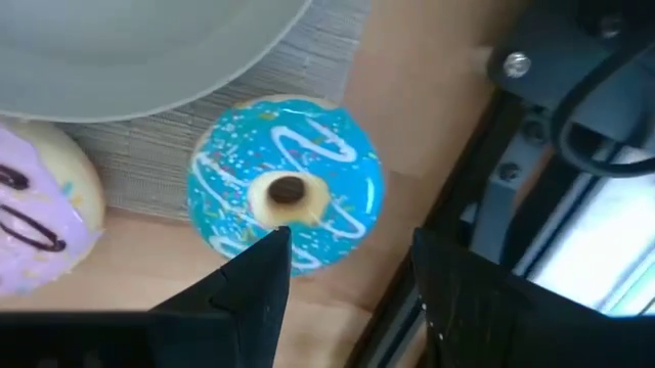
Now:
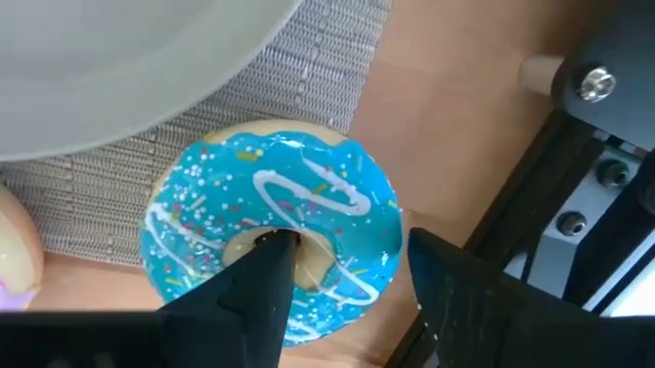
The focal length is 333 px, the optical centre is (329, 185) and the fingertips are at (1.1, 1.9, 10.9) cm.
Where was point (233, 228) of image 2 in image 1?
[257, 170]
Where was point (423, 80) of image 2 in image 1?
[395, 65]
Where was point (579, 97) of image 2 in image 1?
[505, 74]
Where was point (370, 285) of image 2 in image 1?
[358, 220]
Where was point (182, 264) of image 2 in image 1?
[219, 199]
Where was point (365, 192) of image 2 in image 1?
[352, 144]
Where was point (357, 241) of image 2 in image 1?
[346, 183]
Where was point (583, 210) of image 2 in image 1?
[517, 160]
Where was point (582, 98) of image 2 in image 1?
[506, 75]
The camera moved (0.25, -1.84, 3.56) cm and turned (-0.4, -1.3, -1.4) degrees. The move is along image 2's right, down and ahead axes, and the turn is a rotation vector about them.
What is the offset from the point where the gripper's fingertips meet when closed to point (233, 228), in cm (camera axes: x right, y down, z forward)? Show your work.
Match in image 1: (257, 170)
Lens distortion: small
Corrected for the turn = (257, 170) rotated by (0.4, 1.3, 1.4) degrees = (265, 166)
Disparity in y = 166 - 228 = -62 px
Pixels from centre = 166 - 185 = -19 px
Depth = (focal length * move down - pixels from centre * move ahead) / disparity = (333 * (-1.84) - (-19) * 3.56) / (-62) = (-612.72 - (-67.64)) / (-62) = -545.08 / (-62) = 8.8 cm
Right of the camera = (x - centre x) * depth / focal length = (233 - 329) * 8.8 / 333 = -2.5 cm
Down from the camera = (y - centre y) * depth / focal length = (228 - 185) * 8.8 / 333 = 1.1 cm
From the fingertips = (right, down, depth) - fingertips = (-2.5, 1.1, 8.8) - (1.1, 1.9, 10.9) = (-3.6, -0.8, -2.1) cm
Between the fingers? maybe
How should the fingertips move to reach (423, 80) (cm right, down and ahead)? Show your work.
Match in image 1: (395, 65)
Lens distortion: small
Corrected for the turn = (395, 65) rotated by (0.4, 1.3, 1.4) degrees = (406, 64)
Disparity in x = 406 - 423 = -17 px
Pixels from centre = 406 - 329 = 77 px
Depth = (focal length * move right - pixels from centre * move ahead) / disparity = (333 * 0.25 - 77 * 3.56) / (-17) = (83.25 - 274.12) / (-17) = -190.87 / (-17) = 11.2 cm
Right of the camera = (x - centre x) * depth / focal length = (423 - 329) * 11.2 / 333 = 3.2 cm
Down from the camera = (y - centre y) * depth / focal length = (80 - 185) * 11.2 / 333 = -3.5 cm
From the fingertips = (right, down, depth) - fingertips = (3.2, -3.5, 11.2) - (1.1, 1.9, 10.9) = (2.1, -5.4, 0.3) cm
Between the fingers? no
